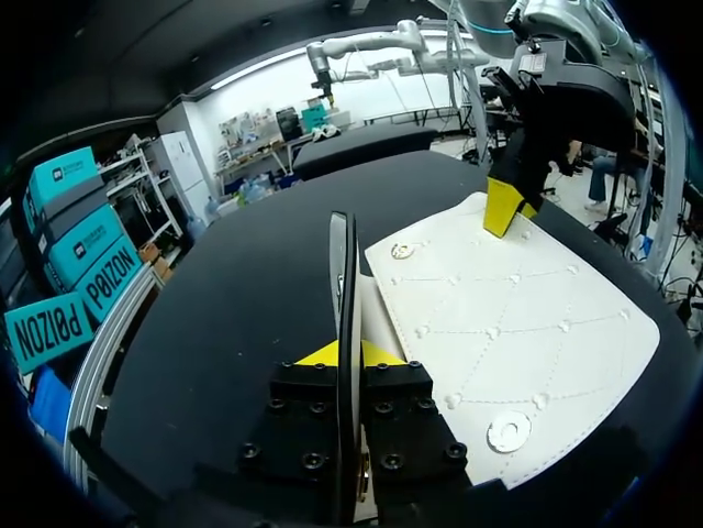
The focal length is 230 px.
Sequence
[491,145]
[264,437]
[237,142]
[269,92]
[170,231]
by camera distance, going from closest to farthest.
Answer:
[264,437] < [491,145] < [170,231] < [269,92] < [237,142]

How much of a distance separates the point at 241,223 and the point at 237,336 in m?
0.360

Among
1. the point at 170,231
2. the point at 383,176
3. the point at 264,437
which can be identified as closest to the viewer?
the point at 264,437

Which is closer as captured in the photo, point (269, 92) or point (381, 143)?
point (381, 143)

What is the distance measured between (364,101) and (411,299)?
4826 mm

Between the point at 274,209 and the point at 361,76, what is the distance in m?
2.012

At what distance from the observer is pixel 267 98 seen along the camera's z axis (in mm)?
3728

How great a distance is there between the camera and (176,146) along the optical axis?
9.410ft

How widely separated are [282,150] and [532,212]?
4675 millimetres

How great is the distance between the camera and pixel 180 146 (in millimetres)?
2998

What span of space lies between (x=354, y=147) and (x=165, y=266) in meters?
0.995

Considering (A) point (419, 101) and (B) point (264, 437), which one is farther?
(A) point (419, 101)

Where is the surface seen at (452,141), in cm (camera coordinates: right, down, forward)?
(203.6, -242.9, 392.9)

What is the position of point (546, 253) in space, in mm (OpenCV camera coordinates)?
(130, -6, 114)

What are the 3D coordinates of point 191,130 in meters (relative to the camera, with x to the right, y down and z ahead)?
(-3.137, -2.585, 3.226)

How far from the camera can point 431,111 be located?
161.26 inches

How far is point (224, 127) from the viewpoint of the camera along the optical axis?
384.8cm

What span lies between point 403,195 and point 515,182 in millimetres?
246

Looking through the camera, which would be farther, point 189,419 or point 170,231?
point 170,231

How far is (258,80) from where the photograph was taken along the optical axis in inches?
136.55

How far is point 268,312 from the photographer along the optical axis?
0.734 feet

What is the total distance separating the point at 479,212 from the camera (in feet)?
0.571

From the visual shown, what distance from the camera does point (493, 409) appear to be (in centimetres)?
7.5
